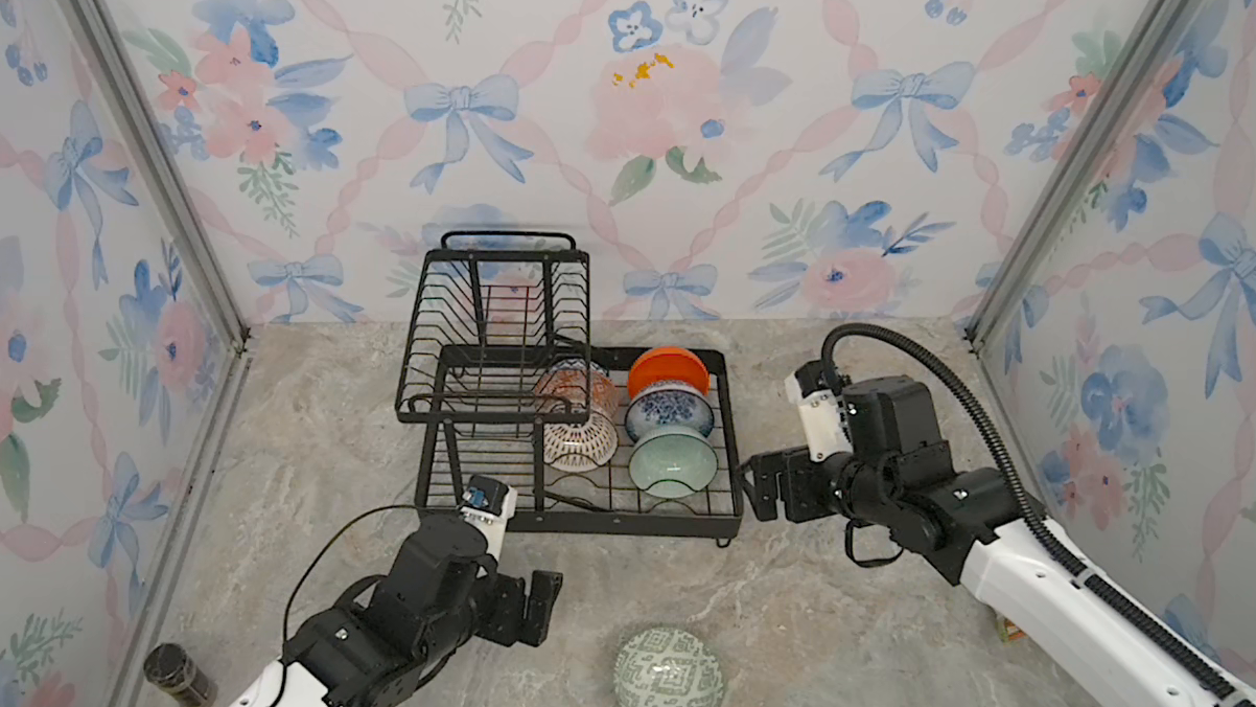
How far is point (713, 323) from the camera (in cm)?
124.2
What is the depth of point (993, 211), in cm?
110.3
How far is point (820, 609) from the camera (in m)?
0.943
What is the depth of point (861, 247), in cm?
115.9
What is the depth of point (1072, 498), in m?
1.060
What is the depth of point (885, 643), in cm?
91.4
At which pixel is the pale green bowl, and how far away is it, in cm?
(674, 462), 100.7 cm
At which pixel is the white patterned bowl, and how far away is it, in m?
(586, 446), 1.058 m
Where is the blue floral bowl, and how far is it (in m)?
(668, 406), 1.073 m
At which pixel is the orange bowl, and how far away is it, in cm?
(661, 365), 107.3 cm
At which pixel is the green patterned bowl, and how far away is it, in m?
(669, 682), 0.873 m
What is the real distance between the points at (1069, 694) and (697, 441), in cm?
49.9
